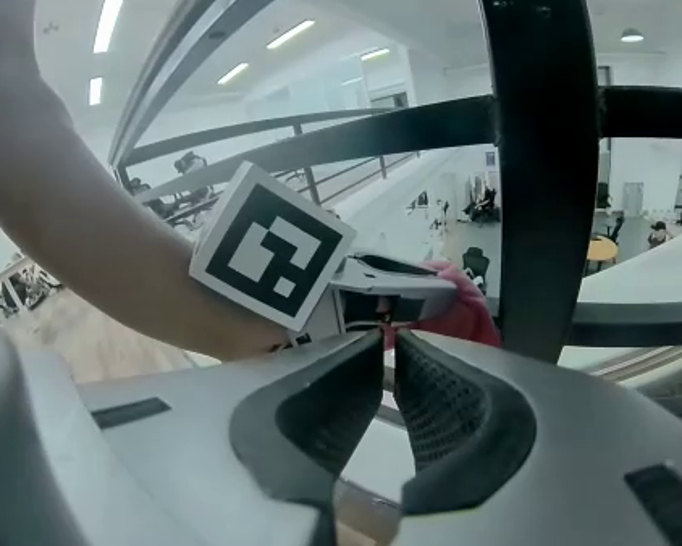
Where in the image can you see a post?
(537, 130)

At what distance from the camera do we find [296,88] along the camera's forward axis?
16.621ft

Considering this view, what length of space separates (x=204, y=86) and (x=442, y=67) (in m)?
6.667

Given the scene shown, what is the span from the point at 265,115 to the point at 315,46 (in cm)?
248.8

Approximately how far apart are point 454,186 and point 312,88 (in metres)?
5.440

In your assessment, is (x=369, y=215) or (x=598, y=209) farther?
(x=598, y=209)

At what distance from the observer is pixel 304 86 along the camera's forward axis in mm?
4925

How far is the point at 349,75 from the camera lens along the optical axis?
164.44 inches

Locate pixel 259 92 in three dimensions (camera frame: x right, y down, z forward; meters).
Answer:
(-2.565, -4.901, 5.715)

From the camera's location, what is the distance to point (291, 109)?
5462 mm

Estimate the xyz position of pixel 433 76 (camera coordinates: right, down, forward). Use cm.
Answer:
(212.4, -472.2, 436.9)

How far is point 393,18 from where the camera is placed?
223.2cm

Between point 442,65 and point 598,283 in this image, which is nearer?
point 598,283

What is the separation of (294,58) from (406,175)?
15.962 feet

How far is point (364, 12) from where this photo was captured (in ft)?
5.918

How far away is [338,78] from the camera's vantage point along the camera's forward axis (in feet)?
14.287

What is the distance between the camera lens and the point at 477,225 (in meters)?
6.919

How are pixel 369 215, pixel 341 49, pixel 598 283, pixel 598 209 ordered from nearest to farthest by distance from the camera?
1. pixel 598 283
2. pixel 369 215
3. pixel 341 49
4. pixel 598 209
